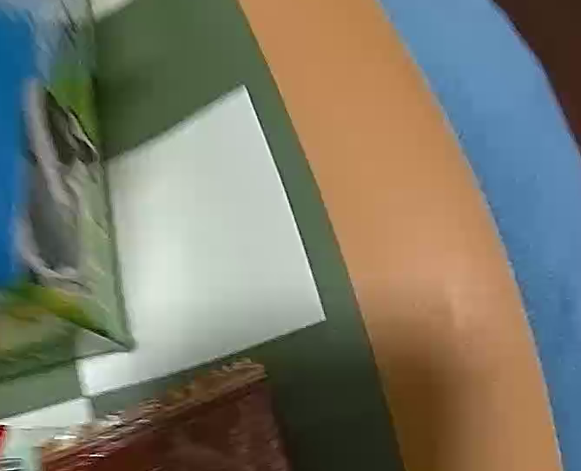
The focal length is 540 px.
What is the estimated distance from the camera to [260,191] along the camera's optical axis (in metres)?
0.159

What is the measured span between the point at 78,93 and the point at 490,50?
147 mm

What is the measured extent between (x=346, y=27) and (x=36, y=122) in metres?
0.104

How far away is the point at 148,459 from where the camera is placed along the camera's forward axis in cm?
12.0

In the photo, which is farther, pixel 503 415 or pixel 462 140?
pixel 462 140

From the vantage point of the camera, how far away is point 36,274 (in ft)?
0.320

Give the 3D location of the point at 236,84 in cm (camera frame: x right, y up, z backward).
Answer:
(-1.6, 5.0, -17.0)

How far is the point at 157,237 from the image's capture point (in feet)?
0.517

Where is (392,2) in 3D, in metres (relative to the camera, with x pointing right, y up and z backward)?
(0.040, 0.089, -0.185)

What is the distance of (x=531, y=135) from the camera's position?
175 millimetres

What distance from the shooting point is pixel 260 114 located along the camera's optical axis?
6.54 inches

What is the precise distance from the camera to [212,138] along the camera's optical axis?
166 millimetres

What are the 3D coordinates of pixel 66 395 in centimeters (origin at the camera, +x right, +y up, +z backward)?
(-6.6, -4.6, -14.4)

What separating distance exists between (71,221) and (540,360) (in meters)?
0.133

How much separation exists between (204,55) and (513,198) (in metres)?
0.109

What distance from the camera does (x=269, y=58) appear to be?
0.562 ft

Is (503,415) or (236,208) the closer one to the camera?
(503,415)

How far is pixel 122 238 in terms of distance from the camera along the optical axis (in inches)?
6.24

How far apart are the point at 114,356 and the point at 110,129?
76 mm

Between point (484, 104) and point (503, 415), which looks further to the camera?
point (484, 104)

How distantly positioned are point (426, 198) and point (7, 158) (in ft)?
0.358
